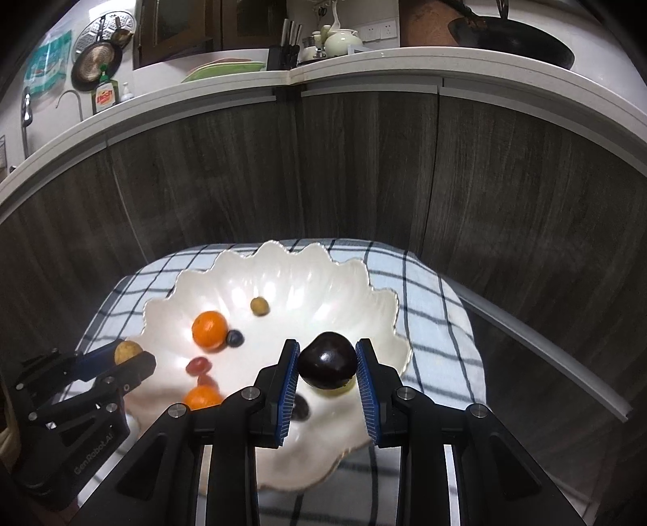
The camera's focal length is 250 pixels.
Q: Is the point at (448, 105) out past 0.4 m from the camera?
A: no
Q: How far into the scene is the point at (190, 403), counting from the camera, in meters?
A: Looks like 0.170 m.
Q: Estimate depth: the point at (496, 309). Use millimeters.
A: It's roughly 354 mm from the lens.
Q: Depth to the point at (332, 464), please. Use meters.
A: Close to 0.124 m.
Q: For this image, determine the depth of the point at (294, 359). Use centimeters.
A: The point at (294, 359) sits about 10.5 cm away.
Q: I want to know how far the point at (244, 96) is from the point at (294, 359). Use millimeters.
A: Best guess: 568 mm.
